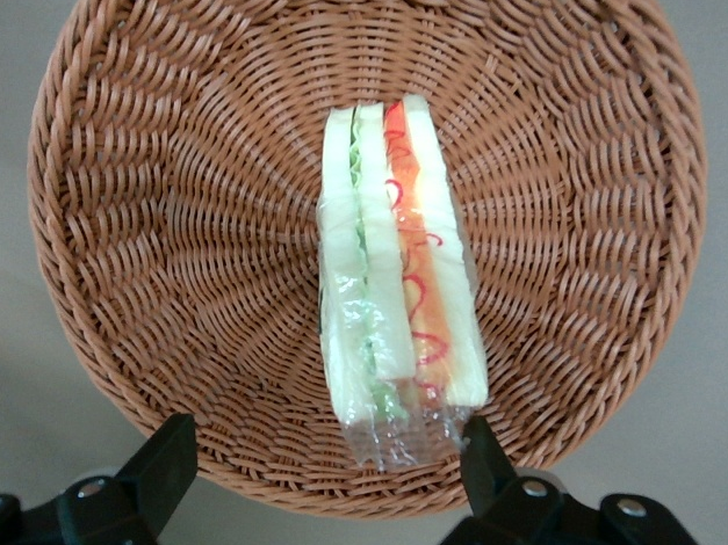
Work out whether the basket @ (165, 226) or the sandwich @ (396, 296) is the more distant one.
the basket
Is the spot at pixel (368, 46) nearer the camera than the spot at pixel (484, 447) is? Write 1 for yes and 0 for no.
0
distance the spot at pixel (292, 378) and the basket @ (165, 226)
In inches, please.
4.3in
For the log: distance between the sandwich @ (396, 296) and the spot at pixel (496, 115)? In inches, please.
4.9in
